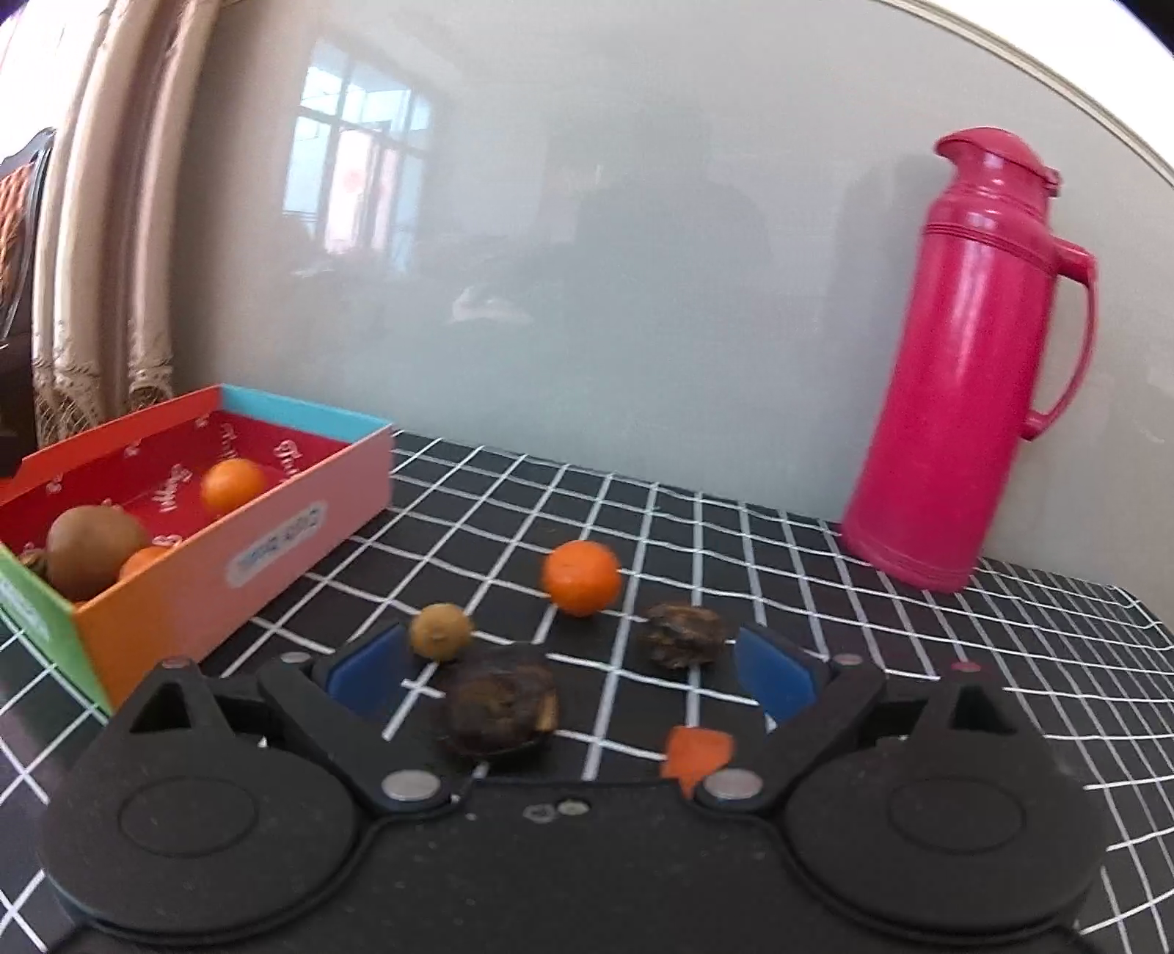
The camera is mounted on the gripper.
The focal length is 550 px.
Prompt: which direction does the pink flask need to be dragged to reach the box at (221, 588), right or left?
Options: right | left
Response: left

Prompt: Hey, the place where the box at (221, 588) is: how would the dark wrinkled fruit at (500, 705) have to move to get there, in the camera's left/right, up/down and forward/back?
Options: 125 mm left, 36 mm up, 11 mm forward | 125 mm left, 36 mm down, 11 mm forward | 125 mm right, 36 mm down, 11 mm forward | 125 mm right, 36 mm up, 11 mm forward
Response: 125 mm left, 36 mm up, 11 mm forward

Prompt: hey, in this photo is the box at (221, 588) on the left or right side of the mandarin?
Options: left | right
Response: left

Prompt: Considering the location of the orange scrap at (695, 751), what displacement along the camera's left/right, up/down and forward/back would the mandarin at (582, 577) need to reach it?
Options: 39 mm left, 50 mm down, 93 mm back | 39 mm right, 50 mm up, 93 mm back | 39 mm left, 50 mm up, 93 mm back | 39 mm right, 50 mm down, 93 mm back
Response: 39 mm right, 50 mm down, 93 mm back

Prompt: Relative to the camera, is the pink flask closer or farther than the orange scrap?
Options: closer | farther
Response: farther

Prompt: Which direction, right or left, would a robot push the small tan fruit at (441, 632) to get it to the pink flask?
Options: left | right
Response: right

Prompt: Within the camera frame, is the pink flask situated up or down from the orange scrap?
Options: up | down
Response: up

